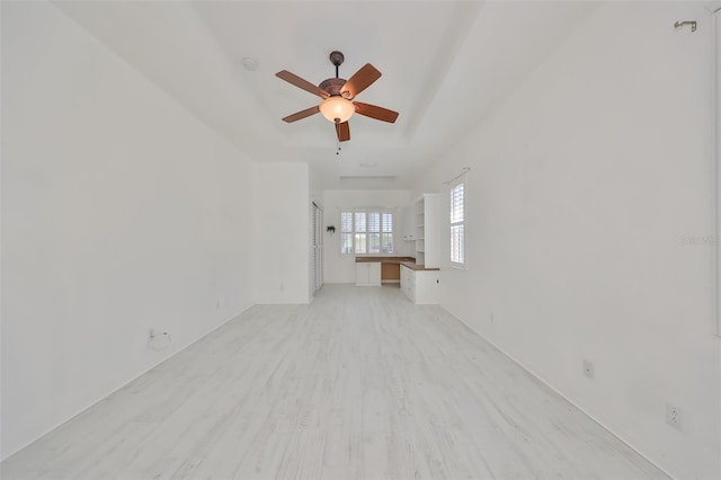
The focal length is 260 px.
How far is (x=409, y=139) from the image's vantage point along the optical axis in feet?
12.9

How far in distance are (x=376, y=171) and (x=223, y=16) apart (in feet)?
12.7

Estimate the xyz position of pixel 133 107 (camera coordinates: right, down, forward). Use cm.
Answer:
(-199, -116, 231)

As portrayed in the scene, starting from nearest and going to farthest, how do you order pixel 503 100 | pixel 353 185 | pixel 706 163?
pixel 706 163
pixel 503 100
pixel 353 185

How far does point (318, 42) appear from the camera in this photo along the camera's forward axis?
7.24ft

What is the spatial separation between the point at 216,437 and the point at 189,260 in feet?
6.90

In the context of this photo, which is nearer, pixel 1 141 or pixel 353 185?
pixel 1 141

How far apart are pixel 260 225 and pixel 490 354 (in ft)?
13.8

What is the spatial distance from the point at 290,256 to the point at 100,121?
10.7ft

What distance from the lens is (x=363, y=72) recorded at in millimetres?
1959

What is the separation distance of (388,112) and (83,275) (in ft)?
8.91

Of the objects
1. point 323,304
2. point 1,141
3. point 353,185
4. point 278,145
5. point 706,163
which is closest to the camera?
point 706,163

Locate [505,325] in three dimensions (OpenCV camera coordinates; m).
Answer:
(1.52, 0.89, 2.75)

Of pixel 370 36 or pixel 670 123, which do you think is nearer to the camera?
pixel 670 123

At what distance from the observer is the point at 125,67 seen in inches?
87.1

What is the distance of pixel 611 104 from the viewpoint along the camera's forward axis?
1.62 meters

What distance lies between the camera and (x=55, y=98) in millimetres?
1726

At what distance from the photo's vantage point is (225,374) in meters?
2.36

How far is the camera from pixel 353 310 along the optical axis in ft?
15.0

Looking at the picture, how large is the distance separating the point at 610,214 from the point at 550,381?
1.39m

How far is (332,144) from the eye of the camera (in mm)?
4066

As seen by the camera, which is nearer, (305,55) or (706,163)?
(706,163)

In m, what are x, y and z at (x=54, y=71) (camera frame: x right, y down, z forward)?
(-2.00, -1.10, 1.72)
